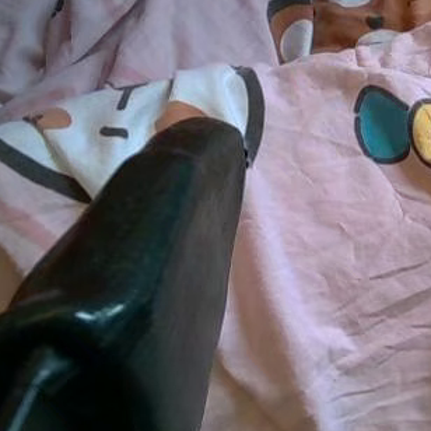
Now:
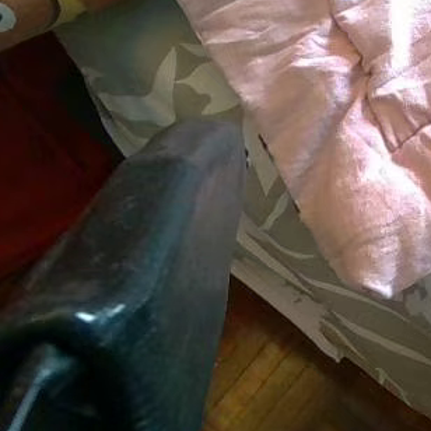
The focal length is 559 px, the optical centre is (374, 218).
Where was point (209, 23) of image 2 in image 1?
out of view
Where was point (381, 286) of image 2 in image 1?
out of view
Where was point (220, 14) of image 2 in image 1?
out of view
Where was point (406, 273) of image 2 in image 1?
out of view
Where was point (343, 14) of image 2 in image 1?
out of view
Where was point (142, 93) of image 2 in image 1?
out of view
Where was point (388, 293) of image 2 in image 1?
out of view
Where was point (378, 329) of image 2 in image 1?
out of view
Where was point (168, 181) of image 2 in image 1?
on the gripper
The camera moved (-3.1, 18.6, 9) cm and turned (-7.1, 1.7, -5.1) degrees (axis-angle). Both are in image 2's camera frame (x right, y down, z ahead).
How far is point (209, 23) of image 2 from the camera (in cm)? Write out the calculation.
In image 1: out of view, so can't triangulate
Depth ~ 21.6 cm
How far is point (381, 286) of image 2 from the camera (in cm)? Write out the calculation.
In image 1: out of view, so can't triangulate
Depth ~ 19.8 cm
